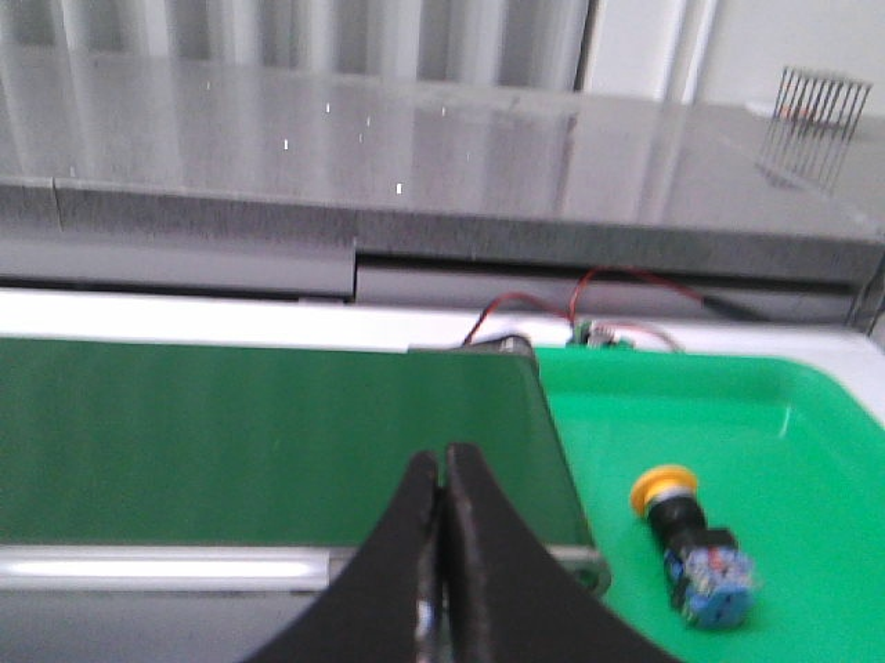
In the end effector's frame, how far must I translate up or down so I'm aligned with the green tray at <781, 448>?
down: 0.171 metres
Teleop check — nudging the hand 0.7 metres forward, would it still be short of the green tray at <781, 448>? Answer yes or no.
no
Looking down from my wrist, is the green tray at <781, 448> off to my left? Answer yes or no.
no
